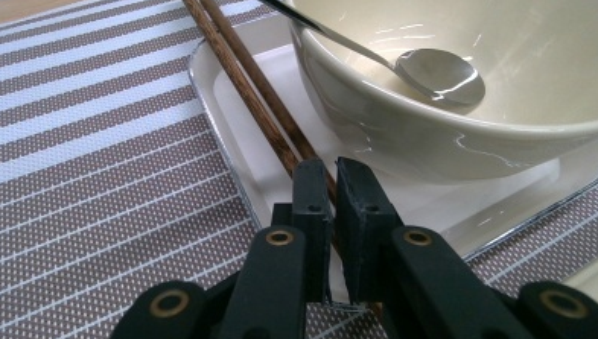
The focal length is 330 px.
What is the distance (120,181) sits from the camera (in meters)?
0.144

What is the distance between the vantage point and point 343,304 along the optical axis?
116 millimetres

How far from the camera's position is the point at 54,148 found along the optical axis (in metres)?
0.153

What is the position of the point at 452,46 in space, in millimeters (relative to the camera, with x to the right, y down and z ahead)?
(77, -62, 165)

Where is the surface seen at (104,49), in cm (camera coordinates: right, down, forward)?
(-11.3, -7.0, 18.9)

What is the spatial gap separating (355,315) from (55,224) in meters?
0.125

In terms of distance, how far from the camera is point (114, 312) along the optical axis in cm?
11.7

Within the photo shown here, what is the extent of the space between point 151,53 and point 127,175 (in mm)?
81

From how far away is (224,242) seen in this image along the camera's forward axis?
0.131 m

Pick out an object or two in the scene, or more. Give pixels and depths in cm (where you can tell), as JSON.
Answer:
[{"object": "little square plate", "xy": [235, 128], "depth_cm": 15.9}, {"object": "spoon", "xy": [435, 72], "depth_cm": 15.5}, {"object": "chopsticks", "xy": [254, 91]}, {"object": "striped mat", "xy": [87, 137], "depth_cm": 15.6}]

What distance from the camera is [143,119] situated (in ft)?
0.533

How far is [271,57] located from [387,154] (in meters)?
0.110

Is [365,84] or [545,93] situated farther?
[545,93]

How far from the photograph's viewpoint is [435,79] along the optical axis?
0.154 m

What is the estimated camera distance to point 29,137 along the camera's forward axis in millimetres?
156

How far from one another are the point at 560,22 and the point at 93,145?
0.208m

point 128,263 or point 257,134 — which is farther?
point 257,134

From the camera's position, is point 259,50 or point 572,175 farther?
point 259,50
